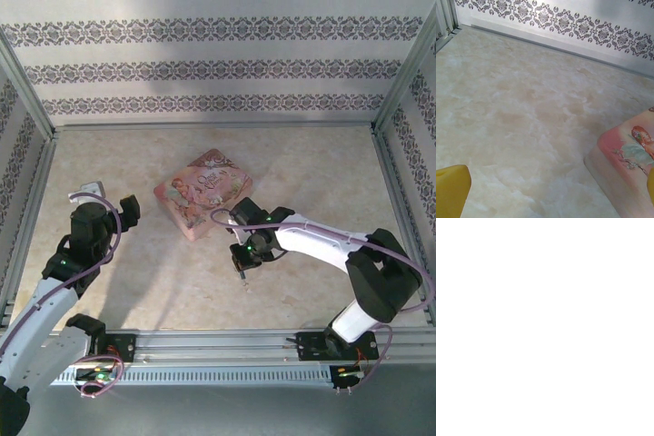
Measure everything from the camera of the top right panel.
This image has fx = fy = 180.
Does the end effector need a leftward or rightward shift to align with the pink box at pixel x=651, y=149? right
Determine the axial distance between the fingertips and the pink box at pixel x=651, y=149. around 0.150 m
